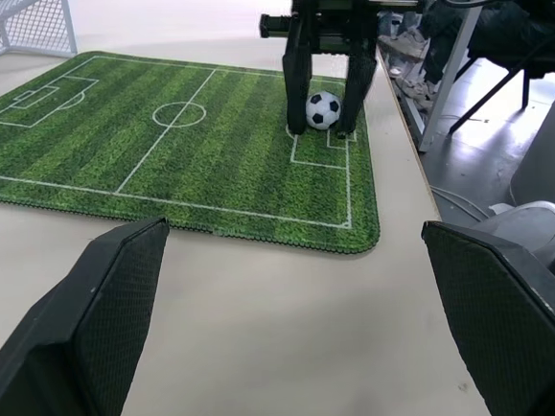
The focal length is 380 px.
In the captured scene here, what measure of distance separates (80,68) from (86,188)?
0.549 ft

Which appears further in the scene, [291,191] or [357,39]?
[357,39]

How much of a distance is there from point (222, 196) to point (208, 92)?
0.123 m

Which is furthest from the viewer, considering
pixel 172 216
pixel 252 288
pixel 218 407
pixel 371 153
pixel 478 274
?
pixel 371 153

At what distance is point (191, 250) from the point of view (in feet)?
0.490

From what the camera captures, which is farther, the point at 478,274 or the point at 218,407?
the point at 218,407

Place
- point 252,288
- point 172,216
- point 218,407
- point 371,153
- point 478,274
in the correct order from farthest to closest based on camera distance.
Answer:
point 371,153, point 172,216, point 252,288, point 218,407, point 478,274

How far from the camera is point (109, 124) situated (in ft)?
0.726

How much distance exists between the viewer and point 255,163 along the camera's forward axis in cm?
19.7

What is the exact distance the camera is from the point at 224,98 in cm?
26.0

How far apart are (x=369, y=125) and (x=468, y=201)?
3.233 ft

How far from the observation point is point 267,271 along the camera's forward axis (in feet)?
0.470

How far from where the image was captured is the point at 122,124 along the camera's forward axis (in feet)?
0.729

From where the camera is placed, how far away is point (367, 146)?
0.728 ft

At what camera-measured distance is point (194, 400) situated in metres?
0.105

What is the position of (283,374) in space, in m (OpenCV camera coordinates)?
(0.002, 0.050, 0.112)

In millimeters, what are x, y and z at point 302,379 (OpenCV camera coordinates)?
(7, 51, 112)

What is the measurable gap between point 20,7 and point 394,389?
34.2 cm

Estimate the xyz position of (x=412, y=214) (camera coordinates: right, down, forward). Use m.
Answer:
(0.062, 0.003, 0.175)

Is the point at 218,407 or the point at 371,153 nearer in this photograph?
the point at 218,407

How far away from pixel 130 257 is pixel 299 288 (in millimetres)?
75

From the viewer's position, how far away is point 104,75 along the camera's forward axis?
281 millimetres

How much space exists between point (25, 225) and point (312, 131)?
157 mm
